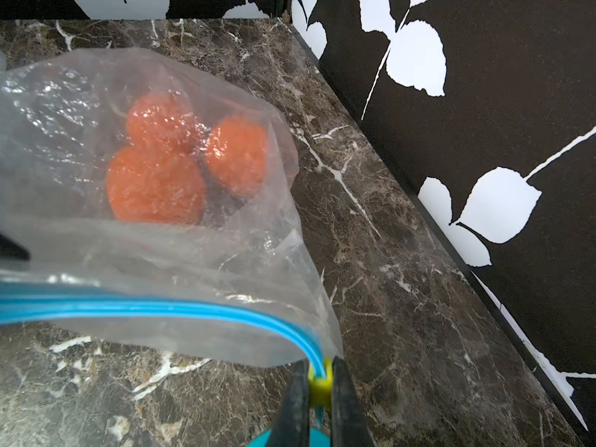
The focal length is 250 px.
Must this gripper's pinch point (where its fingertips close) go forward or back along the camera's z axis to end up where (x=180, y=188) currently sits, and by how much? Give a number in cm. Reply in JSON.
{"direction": "forward", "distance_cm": 13.6}

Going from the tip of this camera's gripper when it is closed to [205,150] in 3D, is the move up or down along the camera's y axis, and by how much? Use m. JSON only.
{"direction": "up", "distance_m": 0.117}

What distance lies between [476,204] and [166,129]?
36.4 centimetres

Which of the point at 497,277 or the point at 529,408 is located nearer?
the point at 529,408

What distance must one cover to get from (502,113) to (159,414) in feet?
1.369

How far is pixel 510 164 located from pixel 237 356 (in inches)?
13.35

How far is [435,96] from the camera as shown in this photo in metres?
0.317

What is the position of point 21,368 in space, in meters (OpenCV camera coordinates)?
(-0.207, 0.102, 0.201)

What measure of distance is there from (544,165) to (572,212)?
0.051 meters

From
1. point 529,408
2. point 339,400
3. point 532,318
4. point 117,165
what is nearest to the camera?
point 339,400

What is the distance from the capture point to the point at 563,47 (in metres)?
0.205

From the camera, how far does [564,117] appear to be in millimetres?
216

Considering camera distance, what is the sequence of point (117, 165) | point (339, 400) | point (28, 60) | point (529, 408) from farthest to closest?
1. point (28, 60)
2. point (529, 408)
3. point (117, 165)
4. point (339, 400)

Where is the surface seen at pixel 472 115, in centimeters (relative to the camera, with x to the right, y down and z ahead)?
(20.8, -11.9, 28.6)

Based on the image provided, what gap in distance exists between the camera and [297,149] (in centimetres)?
35.5

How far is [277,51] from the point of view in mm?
452

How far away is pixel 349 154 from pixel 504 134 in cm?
18.5

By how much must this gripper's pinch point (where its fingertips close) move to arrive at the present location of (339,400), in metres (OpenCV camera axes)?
(0.004, -0.006, -0.024)

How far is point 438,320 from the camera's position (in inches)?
10.79

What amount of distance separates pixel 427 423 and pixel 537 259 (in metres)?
0.210

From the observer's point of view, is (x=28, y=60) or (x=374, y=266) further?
(x=28, y=60)

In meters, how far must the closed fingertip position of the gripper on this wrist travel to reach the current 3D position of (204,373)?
0.164

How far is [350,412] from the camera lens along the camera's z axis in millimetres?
65

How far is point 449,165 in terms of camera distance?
0.327m

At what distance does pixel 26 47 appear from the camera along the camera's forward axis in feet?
1.141

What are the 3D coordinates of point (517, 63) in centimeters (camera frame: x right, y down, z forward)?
(21.8, -14.8, 23.6)

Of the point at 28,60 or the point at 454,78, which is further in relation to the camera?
the point at 28,60
